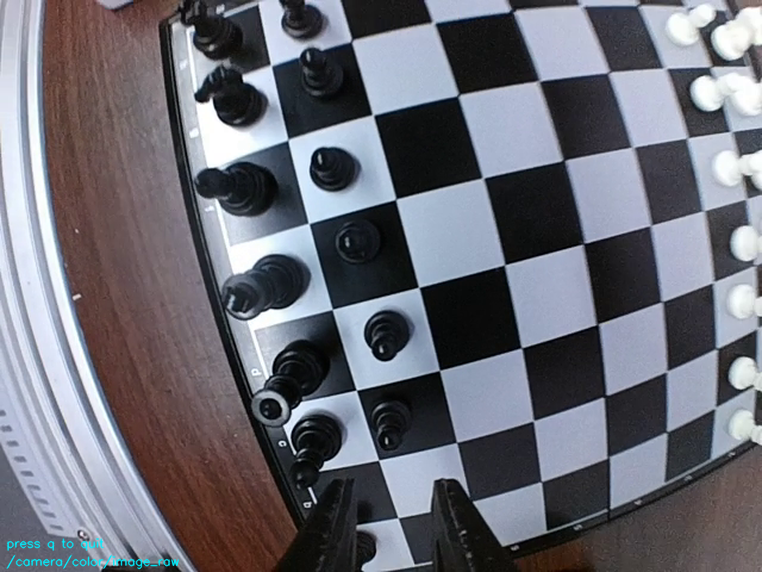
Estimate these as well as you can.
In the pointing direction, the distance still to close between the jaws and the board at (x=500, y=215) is 7.3 centimeters.
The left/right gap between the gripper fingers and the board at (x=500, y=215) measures 3.8 centimeters right.
